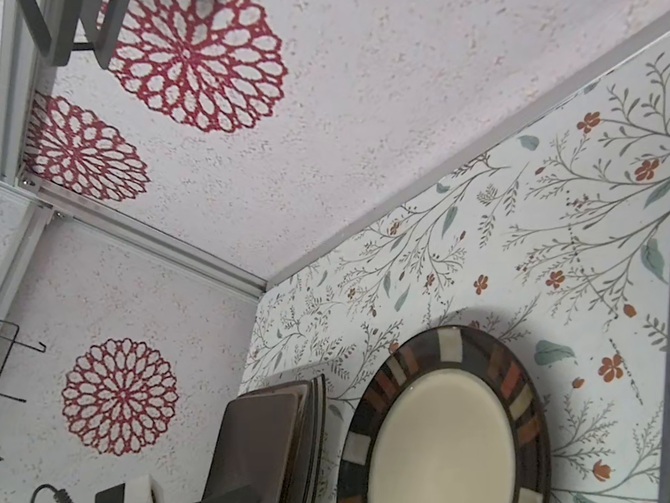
the surface at x=572, y=498 range from camera = 29.8 cm
estimated depth of the surface at x=519, y=295 = 40.2 cm
distance camera to the surface at x=533, y=109 = 48.4 cm
depth of the surface at x=201, y=10 = 50.3 cm
lens-to-surface at x=164, y=315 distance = 84.9 cm
